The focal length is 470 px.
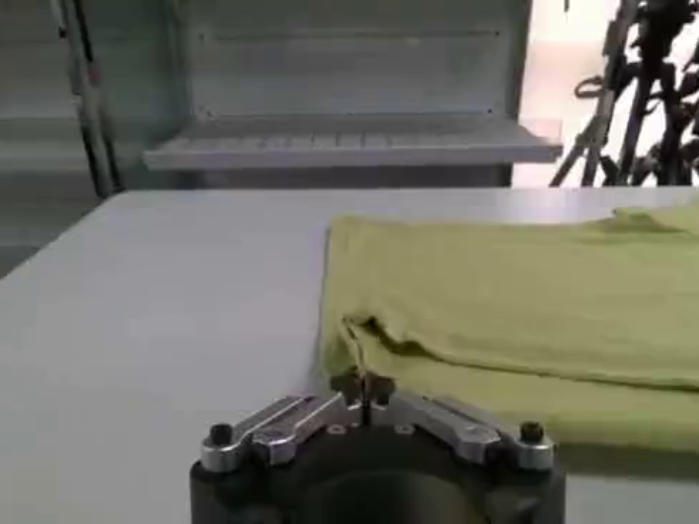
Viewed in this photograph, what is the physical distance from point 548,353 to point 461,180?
115.1 cm

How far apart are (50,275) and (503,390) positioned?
0.350 m

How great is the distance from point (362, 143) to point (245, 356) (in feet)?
2.810

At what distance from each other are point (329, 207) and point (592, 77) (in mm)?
1151

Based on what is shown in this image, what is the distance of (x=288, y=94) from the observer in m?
1.291

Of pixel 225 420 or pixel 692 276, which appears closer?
pixel 225 420

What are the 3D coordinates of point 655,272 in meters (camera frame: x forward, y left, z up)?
(0.373, -0.239, -0.008)

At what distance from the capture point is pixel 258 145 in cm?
105.5

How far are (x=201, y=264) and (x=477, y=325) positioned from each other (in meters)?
0.226

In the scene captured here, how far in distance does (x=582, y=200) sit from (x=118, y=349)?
484 mm

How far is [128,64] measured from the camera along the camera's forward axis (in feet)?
3.159

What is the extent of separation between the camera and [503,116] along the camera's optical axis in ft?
4.291

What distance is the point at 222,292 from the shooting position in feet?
1.132

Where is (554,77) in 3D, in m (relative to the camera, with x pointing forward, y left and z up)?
(1.326, -0.568, 0.512)

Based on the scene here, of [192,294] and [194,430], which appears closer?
[194,430]

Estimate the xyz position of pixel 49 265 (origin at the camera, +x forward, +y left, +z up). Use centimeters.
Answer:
(38.6, 25.4, -0.3)

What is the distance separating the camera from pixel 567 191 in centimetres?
55.3

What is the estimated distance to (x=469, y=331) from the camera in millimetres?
299

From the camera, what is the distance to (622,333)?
11.75 inches

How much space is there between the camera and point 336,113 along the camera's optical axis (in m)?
1.317

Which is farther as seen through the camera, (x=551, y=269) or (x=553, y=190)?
(x=553, y=190)

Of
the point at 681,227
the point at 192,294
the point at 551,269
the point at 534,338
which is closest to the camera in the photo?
the point at 534,338

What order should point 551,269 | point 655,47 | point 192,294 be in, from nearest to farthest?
point 192,294 < point 551,269 < point 655,47
